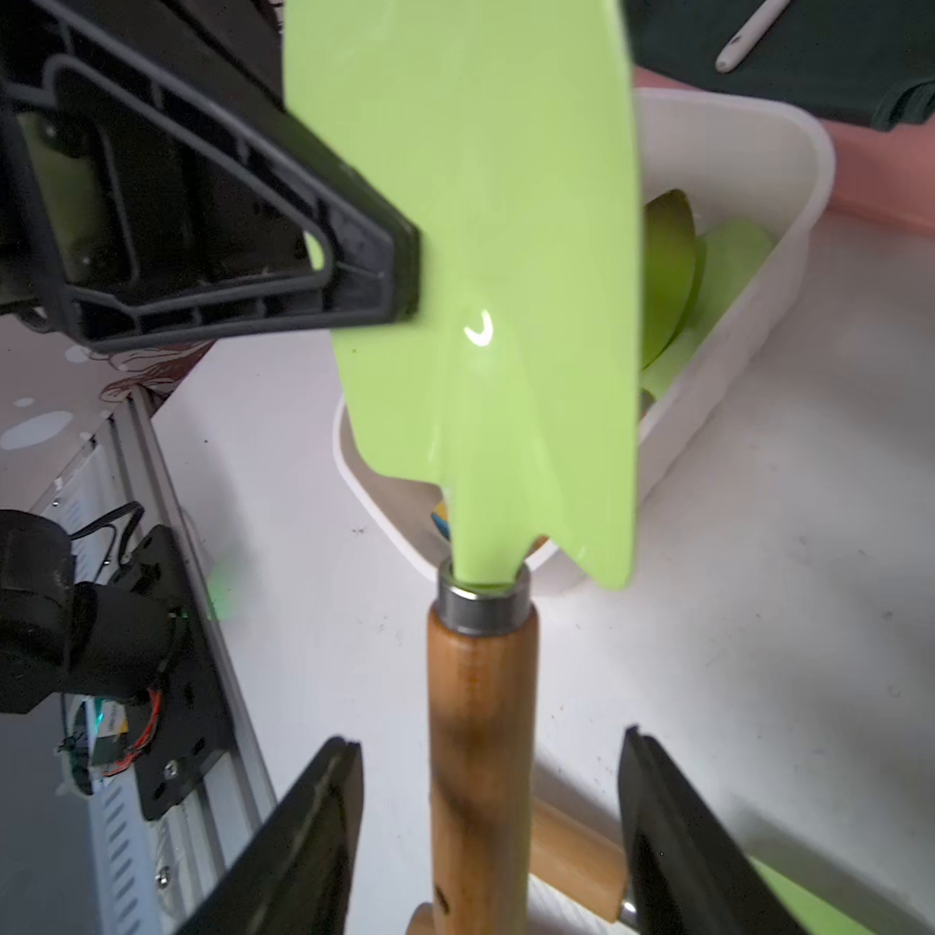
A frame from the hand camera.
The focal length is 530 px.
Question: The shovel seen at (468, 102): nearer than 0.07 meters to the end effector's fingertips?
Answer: no

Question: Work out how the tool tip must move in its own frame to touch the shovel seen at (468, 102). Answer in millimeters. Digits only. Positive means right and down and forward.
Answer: (-3, -97, 21)

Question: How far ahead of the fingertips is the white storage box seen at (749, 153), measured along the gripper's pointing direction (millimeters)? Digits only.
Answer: 218

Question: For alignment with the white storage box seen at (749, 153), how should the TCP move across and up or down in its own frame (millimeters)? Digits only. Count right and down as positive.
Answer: (123, -99)

